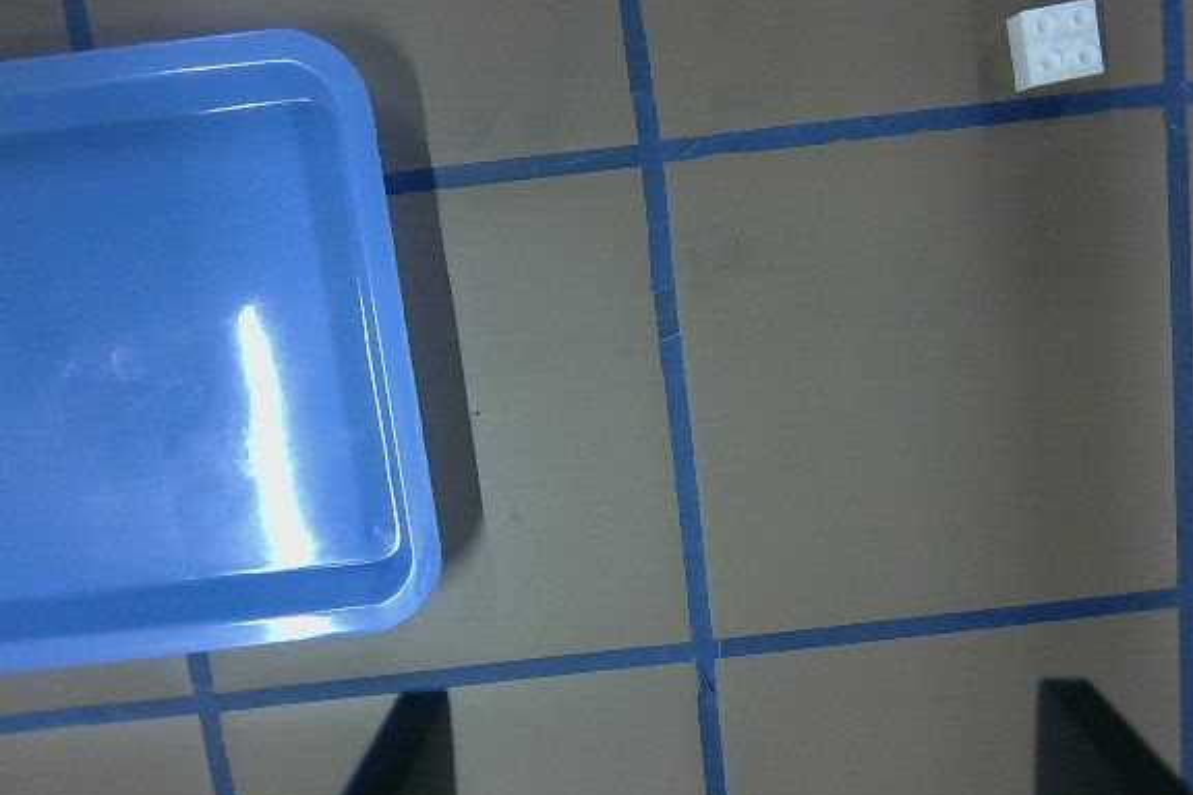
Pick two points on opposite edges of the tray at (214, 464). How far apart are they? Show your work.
Real span ~ 26.4 cm
Edges: (157, 43), (224, 646)
Span in pixels = sqrt((224 - 157)**2 + (646 - 43)**2) = 607 px
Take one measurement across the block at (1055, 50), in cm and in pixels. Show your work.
Real span ~ 3.0 cm
Edges: (1048, 7), (1061, 78)
Span in pixels = sqrt((1061 - 1048)**2 + (78 - 7)**2) = 72 px
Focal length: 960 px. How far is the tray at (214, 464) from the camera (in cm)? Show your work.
Distance = focal length * real span / span in pixels = 960 * 26.4 / 607 = 41.8 cm
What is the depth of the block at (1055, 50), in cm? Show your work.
Distance = focal length * real span / span in pixels = 960 * 3.0 / 72 = 40.0 cm
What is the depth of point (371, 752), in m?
0.126
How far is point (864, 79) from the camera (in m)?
0.431
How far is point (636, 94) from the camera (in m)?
0.431
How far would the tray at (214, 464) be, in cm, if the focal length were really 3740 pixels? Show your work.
Distance = focal length * real span / span in pixels = 3740 * 26.4 / 607 = 162.7 cm
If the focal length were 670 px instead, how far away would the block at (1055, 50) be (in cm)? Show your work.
Distance = focal length * real span / span in pixels = 670 * 3.0 / 72 = 27.9 cm
